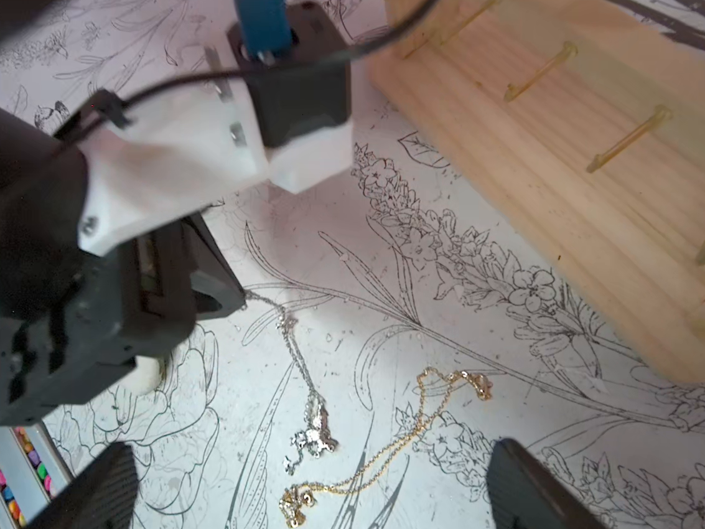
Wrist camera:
To center the gold hook at (662, 114) on the gripper's axis, what sideways and vertical motion is required? Use cm. Number only. Positive means left and down. Answer: [-12.1, -5.6]
how far in front of the tool tip is the gold hook at (662, 114), along the approach
Use cm. Number only. Answer: 8.4
